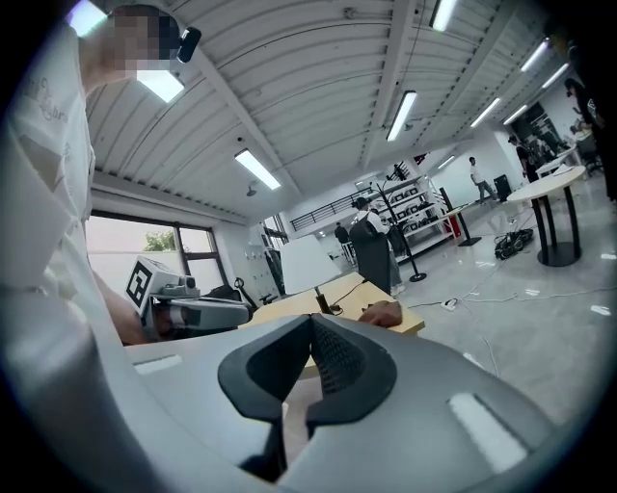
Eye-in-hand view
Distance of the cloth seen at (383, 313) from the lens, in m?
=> 0.396 m
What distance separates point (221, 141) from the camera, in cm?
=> 152.1 cm
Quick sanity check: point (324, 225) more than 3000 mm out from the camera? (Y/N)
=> Y
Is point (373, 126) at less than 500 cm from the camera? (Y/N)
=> Y
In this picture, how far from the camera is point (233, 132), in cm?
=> 149.2 cm
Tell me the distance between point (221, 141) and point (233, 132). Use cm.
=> 20.9 cm
